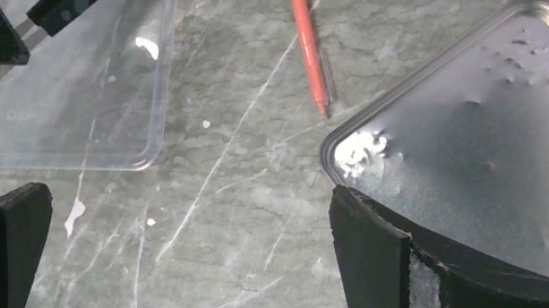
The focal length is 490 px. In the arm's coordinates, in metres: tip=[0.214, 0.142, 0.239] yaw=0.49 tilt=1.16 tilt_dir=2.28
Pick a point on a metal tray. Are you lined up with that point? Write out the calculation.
Metal tray: at (514, 148)
Spot straight below the gripper: (344, 231)
Offset right in the image ≈ 0.110 m
Offset up in the image ≈ 0.049 m
Image right, in the arm's axes = (cos(yaw), sin(yaw)) = (cos(0.49), sin(0.49)) = (0.882, 0.471)
Image up, in the arm's axes = (-sin(yaw), cos(yaw)) = (-0.471, 0.882)
Move = offset right * image right + offset up * image up = 0.110 * (0.882, 0.471) + 0.049 * (-0.471, 0.882) = (0.074, 0.095) m
Goal = tip + move = (0.214, 0.142) + (0.074, 0.095) = (0.288, 0.237) m
Length of the move = sqrt(0.074^2 + 0.095^2) = 0.120 m
Lined up (within 0.02 m)? 0.120 >= 0.02, so no
